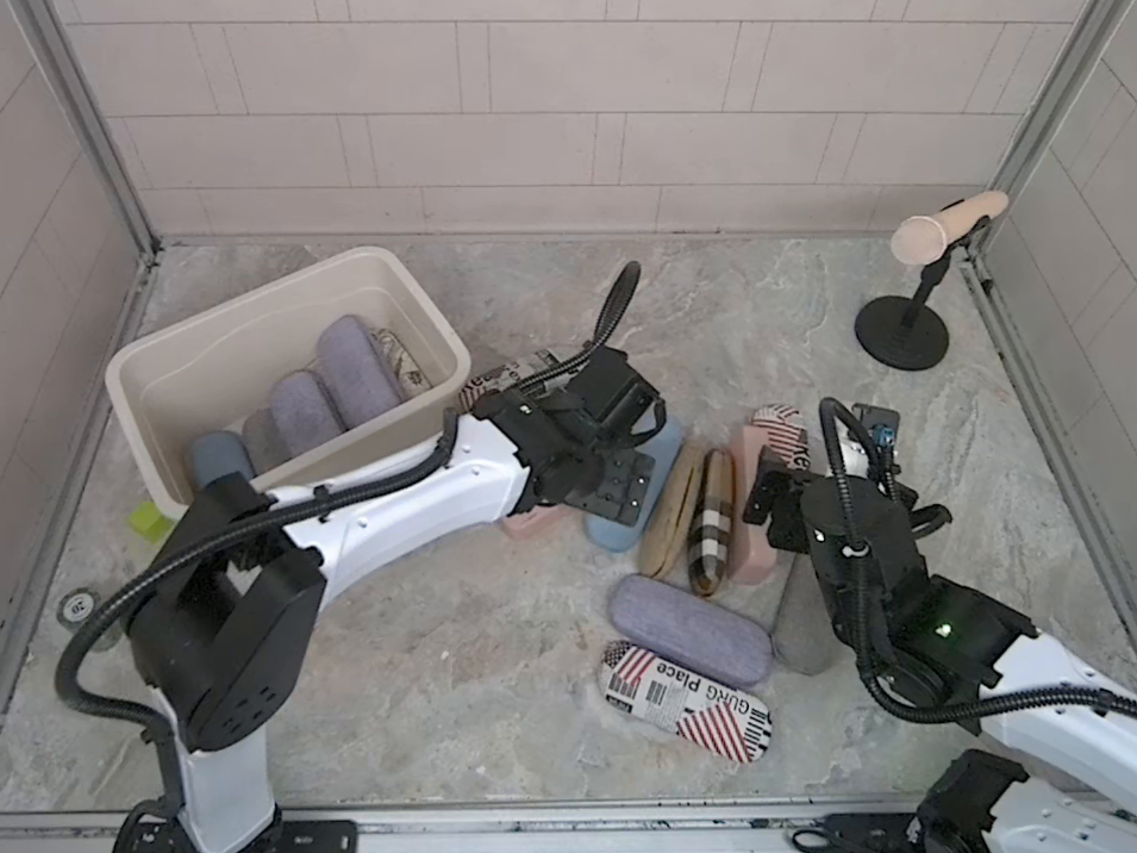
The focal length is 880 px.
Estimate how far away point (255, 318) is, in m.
0.925
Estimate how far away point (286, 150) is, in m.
1.152
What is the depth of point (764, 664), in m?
0.836
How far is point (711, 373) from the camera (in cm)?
108.4
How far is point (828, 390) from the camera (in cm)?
106.4
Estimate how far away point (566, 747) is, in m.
0.809
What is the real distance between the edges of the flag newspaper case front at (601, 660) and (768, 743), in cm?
16.3
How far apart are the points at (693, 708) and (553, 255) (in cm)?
61.2
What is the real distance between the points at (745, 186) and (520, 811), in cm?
81.2
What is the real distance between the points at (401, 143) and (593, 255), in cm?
29.9
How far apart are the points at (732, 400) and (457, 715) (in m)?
0.478
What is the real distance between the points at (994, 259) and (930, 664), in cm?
84.1
